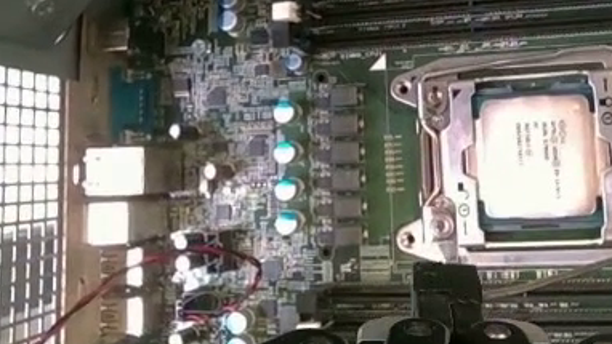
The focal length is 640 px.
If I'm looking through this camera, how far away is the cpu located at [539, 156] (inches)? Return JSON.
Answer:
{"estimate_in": 9}
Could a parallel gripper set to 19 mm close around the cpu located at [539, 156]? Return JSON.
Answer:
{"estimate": false}
